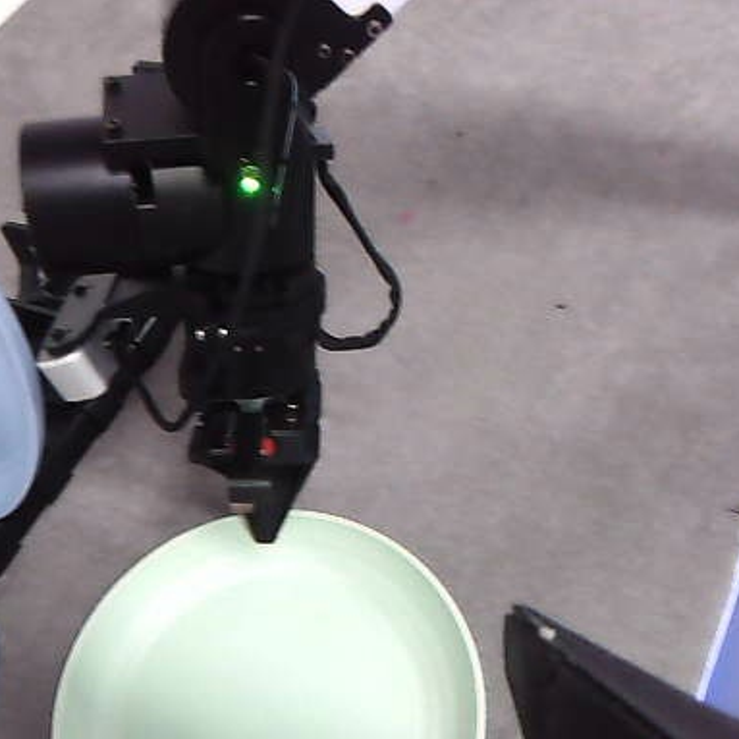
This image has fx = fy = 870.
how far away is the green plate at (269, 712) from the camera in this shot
It's 41.6 cm away.
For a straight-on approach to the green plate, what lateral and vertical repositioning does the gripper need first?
Translate 0.7 cm to the right and 18.6 cm down.
